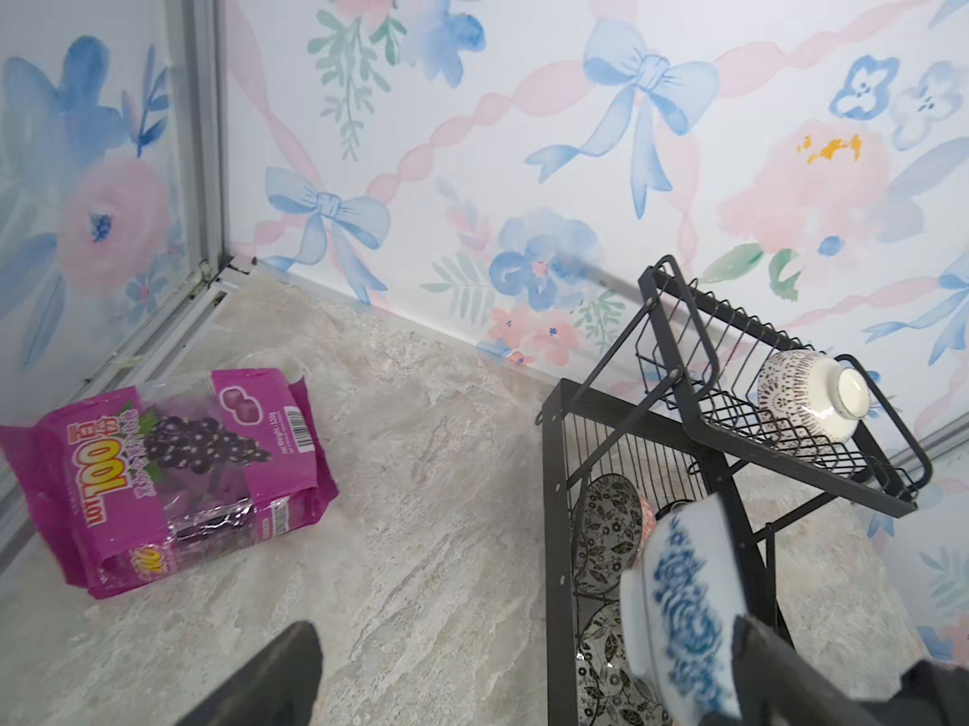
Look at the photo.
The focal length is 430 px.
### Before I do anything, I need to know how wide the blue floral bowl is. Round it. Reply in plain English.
It's about 6 centimeters across.

